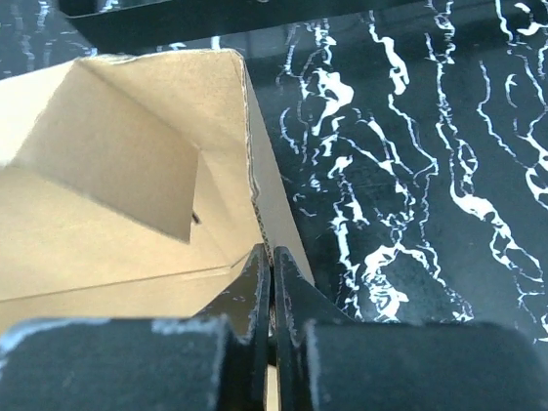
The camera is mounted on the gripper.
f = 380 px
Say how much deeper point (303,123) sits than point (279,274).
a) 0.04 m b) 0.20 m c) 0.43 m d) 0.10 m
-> b
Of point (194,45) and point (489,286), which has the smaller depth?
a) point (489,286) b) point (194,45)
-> a
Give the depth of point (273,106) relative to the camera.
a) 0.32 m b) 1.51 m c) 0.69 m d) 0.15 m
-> a
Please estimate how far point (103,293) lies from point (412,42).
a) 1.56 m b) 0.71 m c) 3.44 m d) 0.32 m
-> d
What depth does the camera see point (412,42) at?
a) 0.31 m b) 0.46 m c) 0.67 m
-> a
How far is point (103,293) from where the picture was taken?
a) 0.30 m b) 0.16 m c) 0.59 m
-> a
